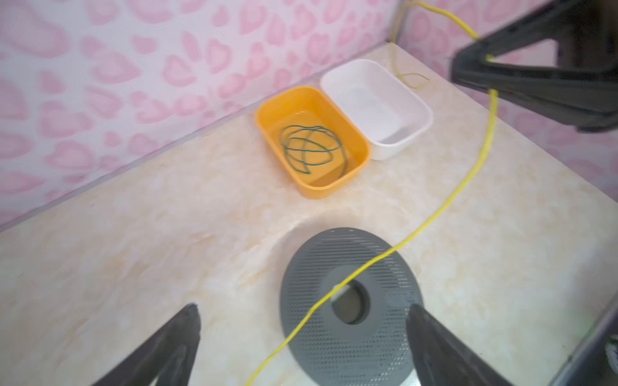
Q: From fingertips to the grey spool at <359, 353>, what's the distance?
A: 0.238m
